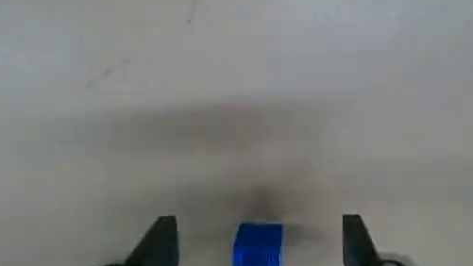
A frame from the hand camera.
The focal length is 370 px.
What vertical jog, in the gripper's own frame, puts the fingertips in line with the blue block at 257,246?
[A] up 44 mm
[B] down 44 mm
Answer:
B
What forward advance puts the fingertips level with the blue block at 257,246?
[A] 27 mm
[B] 41 mm
[C] 18 mm
[D] 62 mm
Answer:
D
